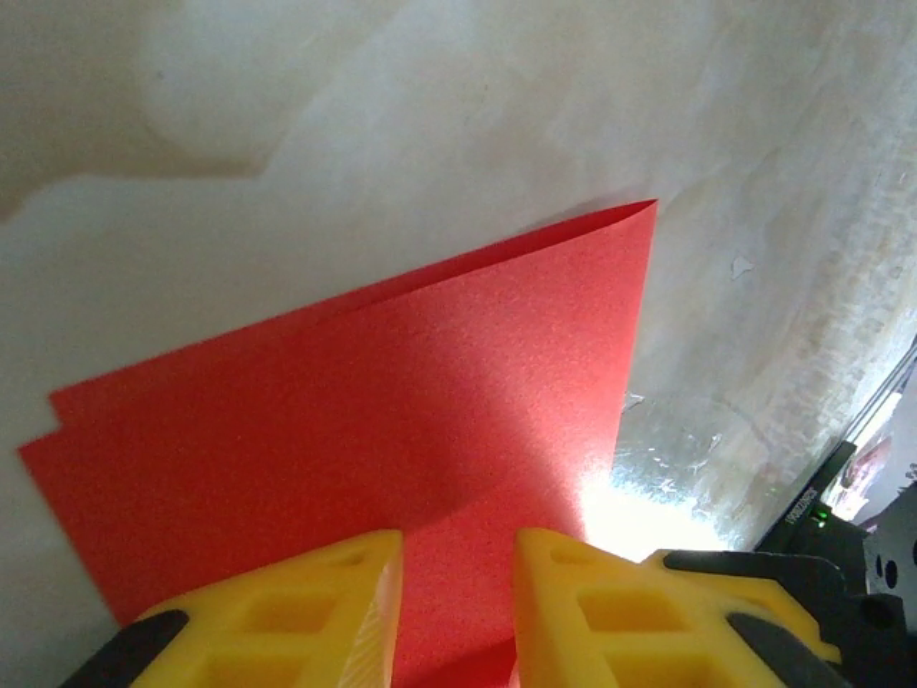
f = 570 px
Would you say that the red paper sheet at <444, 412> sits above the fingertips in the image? yes
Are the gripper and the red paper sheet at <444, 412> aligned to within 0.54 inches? no
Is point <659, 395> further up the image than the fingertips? yes
